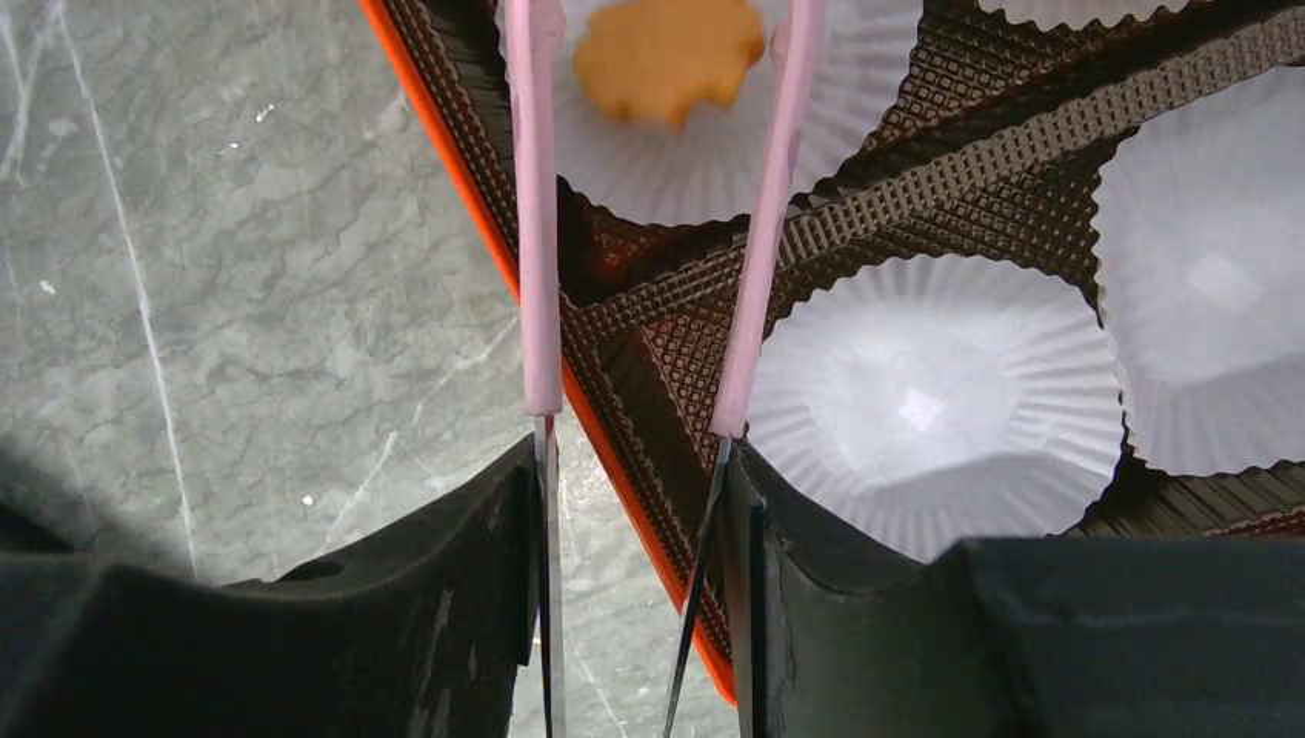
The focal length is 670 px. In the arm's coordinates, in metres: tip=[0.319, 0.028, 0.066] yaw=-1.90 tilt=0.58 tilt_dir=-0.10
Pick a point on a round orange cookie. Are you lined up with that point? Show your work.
Round orange cookie: at (668, 53)
Spot straight below the gripper: (653, 416)
Gap right in the image ≈ 0.001 m
Gap up in the image ≈ 0.086 m
Image right, in the arm's axes = (cos(yaw), sin(yaw)) = (cos(-1.90), sin(-1.90)) = (-0.323, -0.946)
Image up, in the arm's axes = (-sin(yaw), cos(yaw)) = (0.946, -0.323)
Move = gap right × image right + gap up × image up = 0.001 × (-0.323, -0.946) + 0.086 × (0.946, -0.323) = (0.081, -0.029) m
New position = tip + move = (0.319, 0.028) + (0.081, -0.029) = (0.400, -0.001) m
Distance to move = √(0.081² + (-0.029)²) = 0.086 m
Lined up (within 0.02 m)? 0.086 ≥ 0.02, so no
